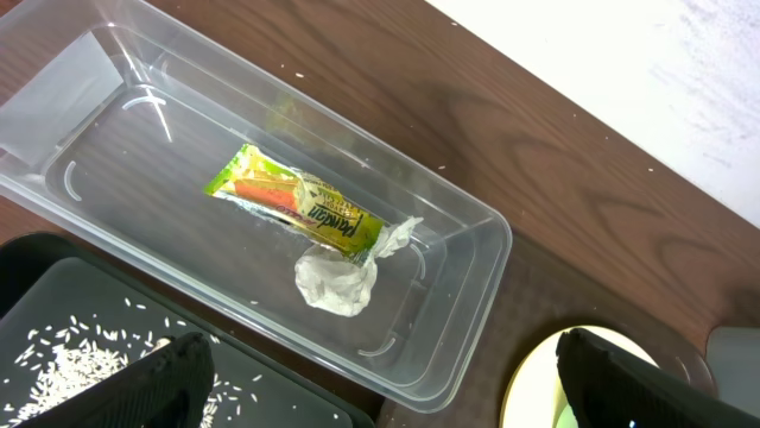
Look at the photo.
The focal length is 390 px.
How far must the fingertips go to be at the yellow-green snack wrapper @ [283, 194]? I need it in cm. 22.4 centimeters.
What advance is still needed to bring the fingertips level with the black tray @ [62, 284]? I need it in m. 0.145 meters.
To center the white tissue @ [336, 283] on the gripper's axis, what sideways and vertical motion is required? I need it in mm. 33 millimeters to the left / 99 millimeters down.
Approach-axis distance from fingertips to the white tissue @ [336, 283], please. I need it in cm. 16.3 centimeters.
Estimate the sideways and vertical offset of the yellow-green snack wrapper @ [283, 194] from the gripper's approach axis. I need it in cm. 7.7 centimeters to the left / 4.5 centimeters down.
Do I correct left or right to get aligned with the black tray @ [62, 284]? Left.
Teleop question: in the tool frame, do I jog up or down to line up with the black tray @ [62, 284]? Down.
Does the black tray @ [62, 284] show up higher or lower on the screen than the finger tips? Higher.
